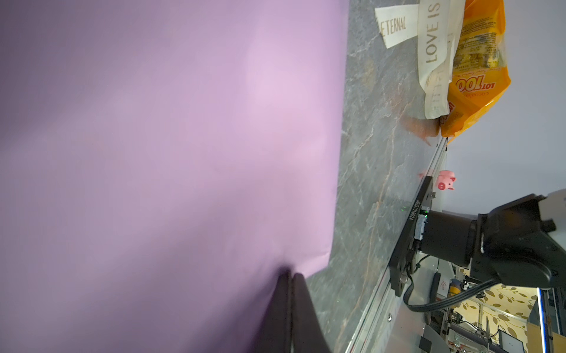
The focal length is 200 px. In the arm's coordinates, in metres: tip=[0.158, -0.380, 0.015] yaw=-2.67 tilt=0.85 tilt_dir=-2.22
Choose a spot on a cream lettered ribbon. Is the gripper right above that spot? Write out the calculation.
Cream lettered ribbon: pixel (395, 26)
Going straight down, the gripper lands at: (279, 285)
Error right in the picture ≈ 0.122 m
Error up in the picture ≈ 0.152 m
Picture right, in the arm's axes = (cos(yaw), sin(yaw)) = (cos(-2.67), sin(-2.67)) = (-0.891, -0.454)
Picture up, in the arm's axes = (-sin(yaw), cos(yaw)) = (0.454, -0.891)
Move = error right × picture right + error up × picture up = 0.122 × (-0.891, -0.454) + 0.152 × (0.454, -0.891) = (-0.040, -0.191) m
Goal = tip + move = (0.158, -0.380) + (-0.040, -0.191) = (0.118, -0.571) m
Length of the move = √((-0.040)² + (-0.191)²) = 0.195 m
Lined up (within 0.02 m)? 0.195 ≥ 0.02, so no
